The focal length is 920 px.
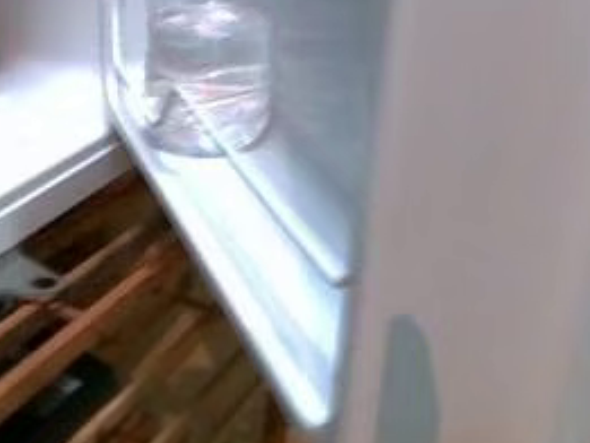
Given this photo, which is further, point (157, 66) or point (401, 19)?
point (157, 66)

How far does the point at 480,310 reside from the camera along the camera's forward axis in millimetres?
257

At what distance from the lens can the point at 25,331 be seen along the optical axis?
444mm

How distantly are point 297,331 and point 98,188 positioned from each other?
0.256 meters

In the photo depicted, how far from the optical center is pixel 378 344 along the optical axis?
257mm

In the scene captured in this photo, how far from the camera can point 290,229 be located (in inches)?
15.03

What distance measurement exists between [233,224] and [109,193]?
15.4 cm

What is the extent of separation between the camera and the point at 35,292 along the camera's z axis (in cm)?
45.3

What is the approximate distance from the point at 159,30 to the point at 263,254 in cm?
13.3

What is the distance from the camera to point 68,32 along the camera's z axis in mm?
574

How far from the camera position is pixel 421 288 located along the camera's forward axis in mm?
250

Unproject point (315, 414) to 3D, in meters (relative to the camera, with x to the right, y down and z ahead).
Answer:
(0.006, 0.058, 0.284)

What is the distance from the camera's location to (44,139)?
0.530m

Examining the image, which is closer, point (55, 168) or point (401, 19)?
point (401, 19)

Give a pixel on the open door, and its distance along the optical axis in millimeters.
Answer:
(530, 80), 227 millimeters

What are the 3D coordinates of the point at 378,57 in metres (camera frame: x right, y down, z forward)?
(0.020, -0.039, 0.220)

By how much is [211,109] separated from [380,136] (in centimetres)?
24.6

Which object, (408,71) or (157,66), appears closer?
(408,71)
